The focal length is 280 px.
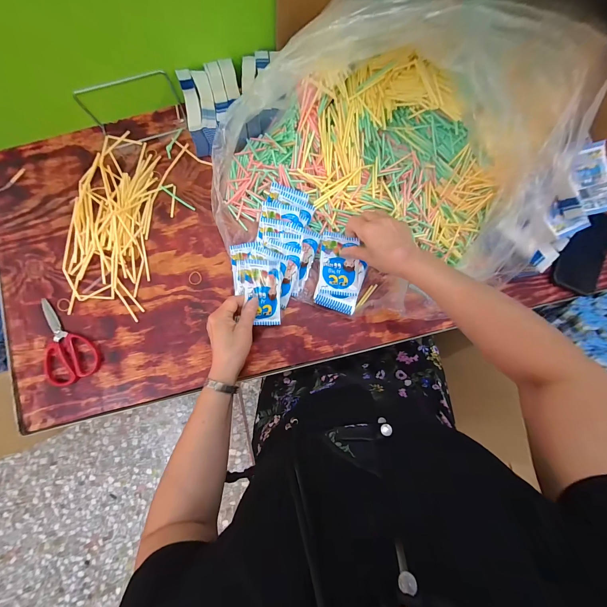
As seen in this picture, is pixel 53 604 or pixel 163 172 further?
pixel 53 604

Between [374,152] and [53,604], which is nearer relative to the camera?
[374,152]

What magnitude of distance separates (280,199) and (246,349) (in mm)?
253

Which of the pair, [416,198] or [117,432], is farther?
[117,432]

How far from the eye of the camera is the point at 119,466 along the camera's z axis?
1.020m

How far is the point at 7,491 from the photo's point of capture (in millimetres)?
996

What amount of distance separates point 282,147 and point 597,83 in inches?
15.61

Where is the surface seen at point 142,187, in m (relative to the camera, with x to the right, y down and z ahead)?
(-0.284, -0.205, 0.487)

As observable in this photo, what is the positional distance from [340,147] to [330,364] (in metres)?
0.391

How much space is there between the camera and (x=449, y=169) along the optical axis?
0.491 m

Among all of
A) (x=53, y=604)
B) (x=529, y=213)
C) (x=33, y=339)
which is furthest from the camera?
(x=53, y=604)

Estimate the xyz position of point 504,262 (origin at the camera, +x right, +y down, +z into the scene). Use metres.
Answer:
(0.312, -0.064, 0.428)

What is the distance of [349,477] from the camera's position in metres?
0.224

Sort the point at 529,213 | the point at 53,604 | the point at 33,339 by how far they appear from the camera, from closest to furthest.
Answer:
the point at 529,213
the point at 33,339
the point at 53,604

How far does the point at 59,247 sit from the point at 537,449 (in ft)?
2.335

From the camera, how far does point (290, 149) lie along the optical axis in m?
0.470

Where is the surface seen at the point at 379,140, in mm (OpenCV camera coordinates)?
(133, -282, 480)

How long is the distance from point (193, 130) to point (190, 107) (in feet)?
0.122

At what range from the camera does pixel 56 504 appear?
1.003 meters

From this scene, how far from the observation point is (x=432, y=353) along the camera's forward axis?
1.764 ft

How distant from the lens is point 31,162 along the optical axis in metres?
0.482

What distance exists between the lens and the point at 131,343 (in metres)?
0.465

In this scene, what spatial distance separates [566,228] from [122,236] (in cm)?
71.5
